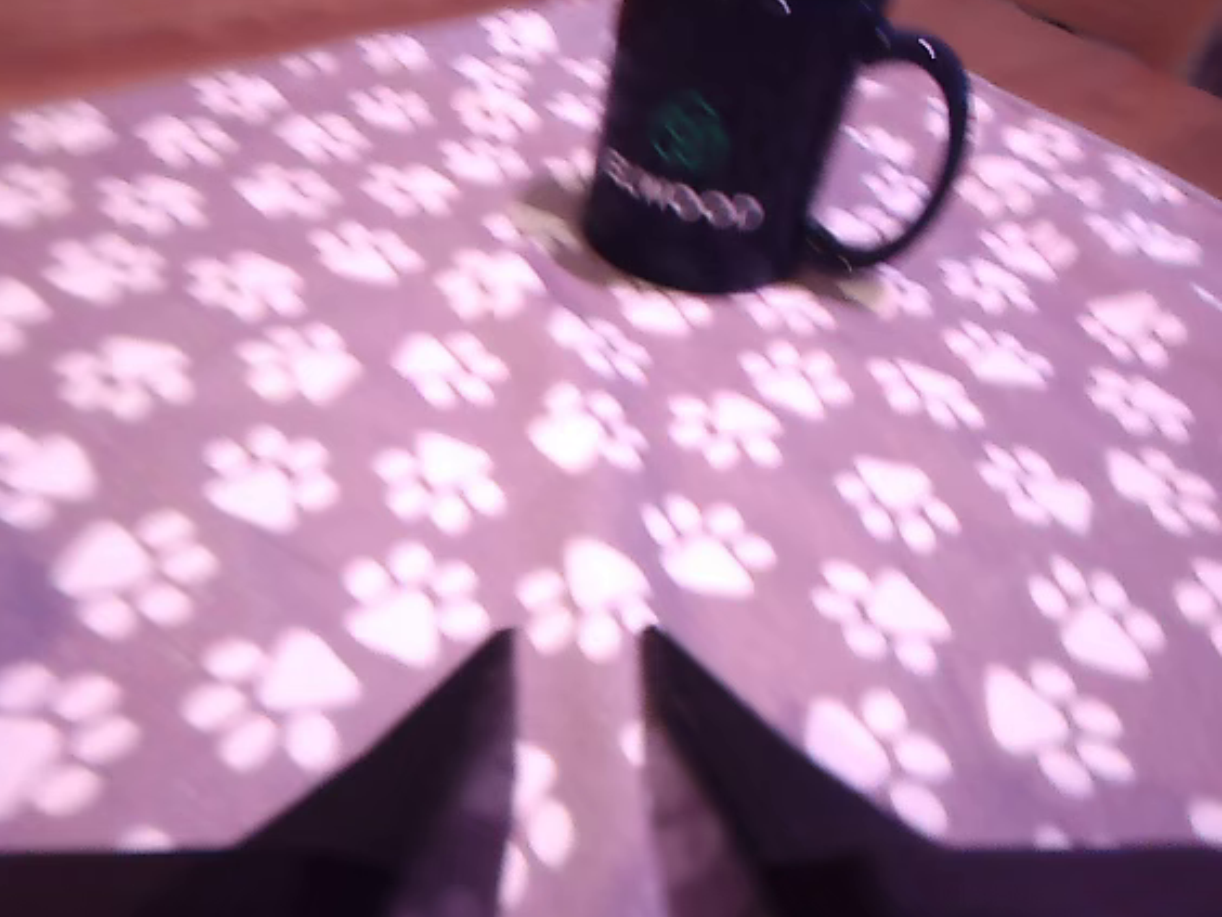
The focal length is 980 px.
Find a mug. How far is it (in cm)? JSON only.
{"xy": [752, 22], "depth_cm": 27.0}
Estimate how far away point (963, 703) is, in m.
0.22
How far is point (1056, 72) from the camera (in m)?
0.54
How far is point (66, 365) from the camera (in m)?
0.26
